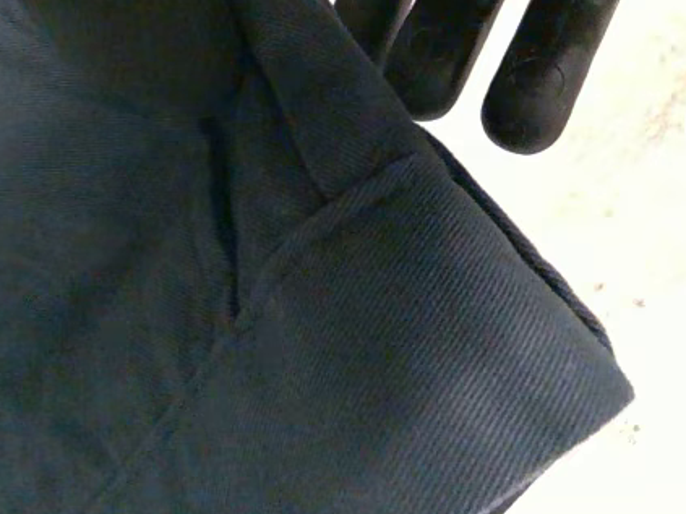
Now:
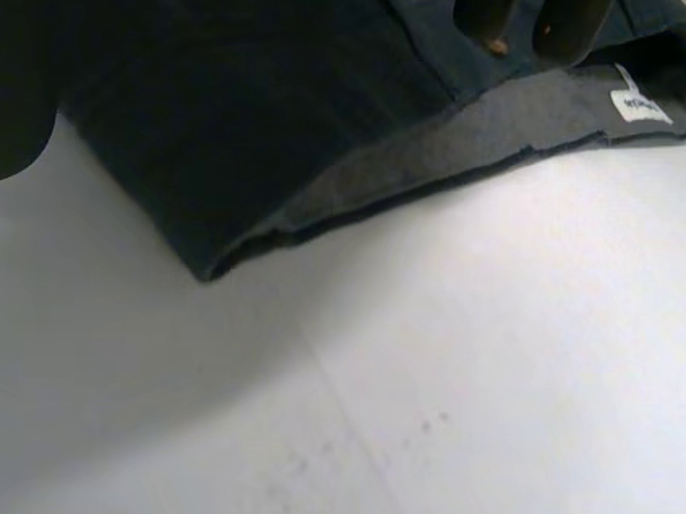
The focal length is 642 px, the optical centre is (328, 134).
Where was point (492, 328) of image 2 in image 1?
out of view
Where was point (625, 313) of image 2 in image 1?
out of view
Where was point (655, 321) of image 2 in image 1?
out of view
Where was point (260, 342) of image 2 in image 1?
out of view
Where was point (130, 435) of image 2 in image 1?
out of view
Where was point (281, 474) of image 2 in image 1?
out of view
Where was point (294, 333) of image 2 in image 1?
out of view
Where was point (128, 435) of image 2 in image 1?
out of view
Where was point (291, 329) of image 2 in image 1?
out of view
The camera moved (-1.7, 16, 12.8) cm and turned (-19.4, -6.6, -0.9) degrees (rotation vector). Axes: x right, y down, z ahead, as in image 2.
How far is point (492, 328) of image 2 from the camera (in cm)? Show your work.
Match in image 1: out of view, so can't triangulate
Depth ≈ 16.7 cm
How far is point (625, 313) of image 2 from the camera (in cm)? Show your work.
Match in image 1: out of view, so can't triangulate
Depth ≈ 20.3 cm
